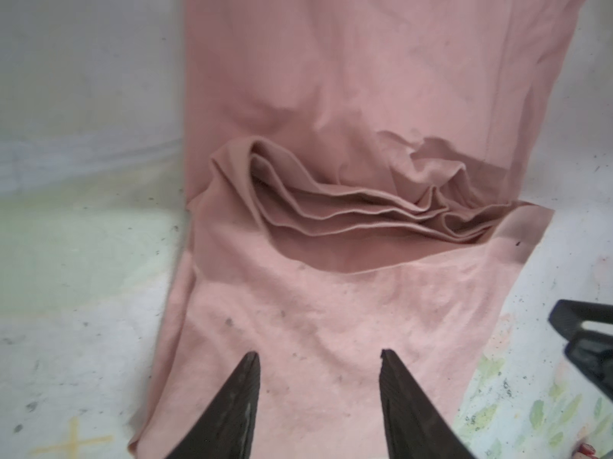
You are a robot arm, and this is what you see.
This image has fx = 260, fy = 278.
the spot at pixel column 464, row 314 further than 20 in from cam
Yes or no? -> No
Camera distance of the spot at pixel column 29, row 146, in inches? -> Looking through the camera, the spot at pixel column 29, row 146 is about 4.5 in away.
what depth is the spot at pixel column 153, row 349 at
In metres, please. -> From where the picture was taken, the spot at pixel column 153, row 349 is about 0.149 m away.
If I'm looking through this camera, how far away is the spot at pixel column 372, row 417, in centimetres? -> In this image, the depth of the spot at pixel column 372, row 417 is roughly 18.7 cm.
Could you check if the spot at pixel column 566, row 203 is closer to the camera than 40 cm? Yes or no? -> Yes
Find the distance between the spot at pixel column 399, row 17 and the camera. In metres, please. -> From where the picture was taken, the spot at pixel column 399, row 17 is about 0.146 m away.
